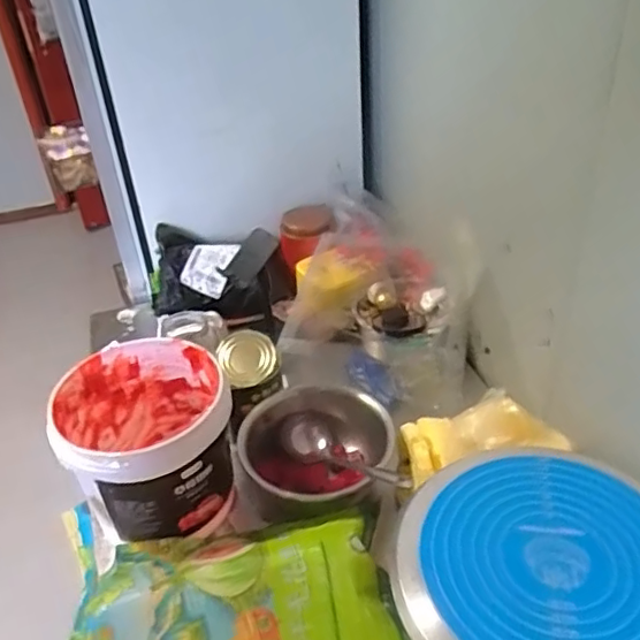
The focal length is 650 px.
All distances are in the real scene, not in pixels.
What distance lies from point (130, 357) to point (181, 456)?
197 mm

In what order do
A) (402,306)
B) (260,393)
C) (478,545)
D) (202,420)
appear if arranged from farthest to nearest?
(402,306) → (260,393) → (202,420) → (478,545)

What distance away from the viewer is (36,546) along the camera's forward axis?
7.245 ft

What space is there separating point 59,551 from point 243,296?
1509 millimetres

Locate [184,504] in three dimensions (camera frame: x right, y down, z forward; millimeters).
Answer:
(-158, 216, 761)

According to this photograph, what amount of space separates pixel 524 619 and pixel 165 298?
0.792 metres

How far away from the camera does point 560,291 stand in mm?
816

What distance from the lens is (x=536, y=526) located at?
0.646 meters

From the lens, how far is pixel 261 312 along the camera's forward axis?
3.887 feet

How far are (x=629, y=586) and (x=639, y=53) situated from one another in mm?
489

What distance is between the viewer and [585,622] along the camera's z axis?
563 millimetres

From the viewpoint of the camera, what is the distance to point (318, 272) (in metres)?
1.106

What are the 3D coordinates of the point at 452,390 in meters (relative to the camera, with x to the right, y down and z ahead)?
(0.205, 0.109, 1.003)

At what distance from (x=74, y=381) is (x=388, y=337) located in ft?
1.496

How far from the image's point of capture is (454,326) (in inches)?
39.27

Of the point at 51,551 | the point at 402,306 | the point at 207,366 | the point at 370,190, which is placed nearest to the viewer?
the point at 207,366

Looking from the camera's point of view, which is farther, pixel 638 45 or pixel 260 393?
pixel 260 393

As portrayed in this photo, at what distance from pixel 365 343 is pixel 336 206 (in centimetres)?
35.2

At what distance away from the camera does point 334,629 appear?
0.646 meters

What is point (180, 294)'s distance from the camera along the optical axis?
1.129 metres

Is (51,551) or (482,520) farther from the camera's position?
(51,551)

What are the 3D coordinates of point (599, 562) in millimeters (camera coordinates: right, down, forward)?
(261, 226, 609)

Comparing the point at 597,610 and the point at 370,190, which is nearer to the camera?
the point at 597,610
